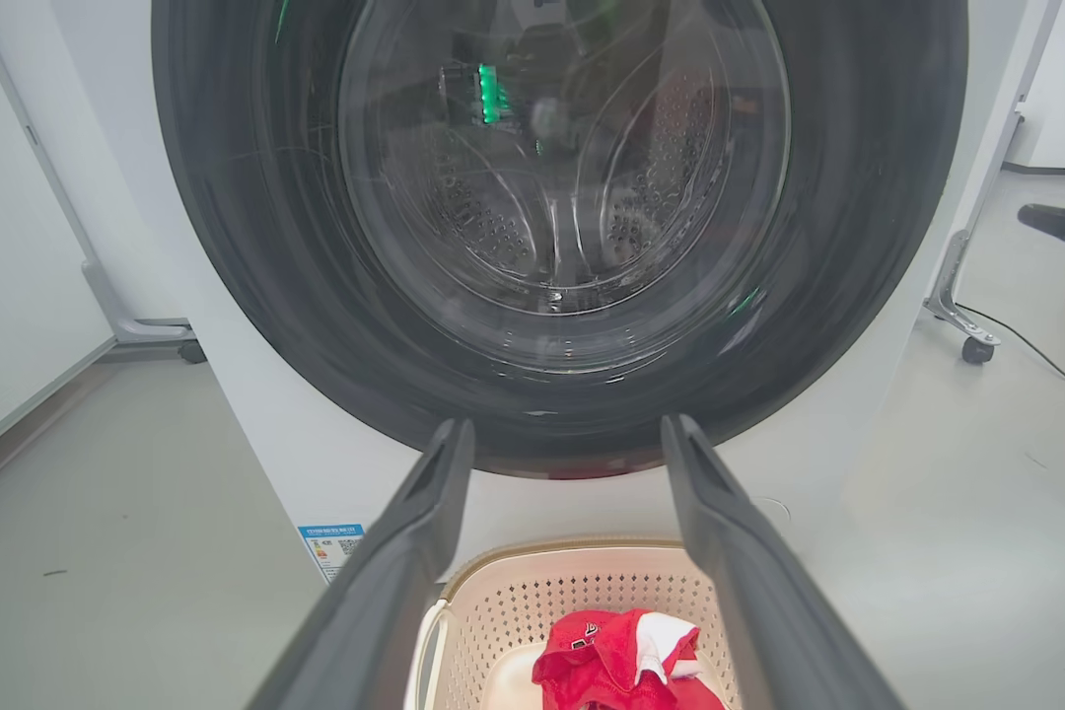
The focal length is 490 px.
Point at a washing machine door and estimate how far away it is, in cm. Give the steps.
Pixel: (254, 297)
Edge pixels: (198, 239), (920, 239)
Apparent size = 920 - 198 = 722 px
Physical size: about 44.8 cm
Distance from the camera = focal length * physical size / apparent size = 490 * 44.8 / 722 = 30.4 cm
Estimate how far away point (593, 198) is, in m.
0.369
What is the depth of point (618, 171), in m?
0.358
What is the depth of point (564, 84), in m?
0.325
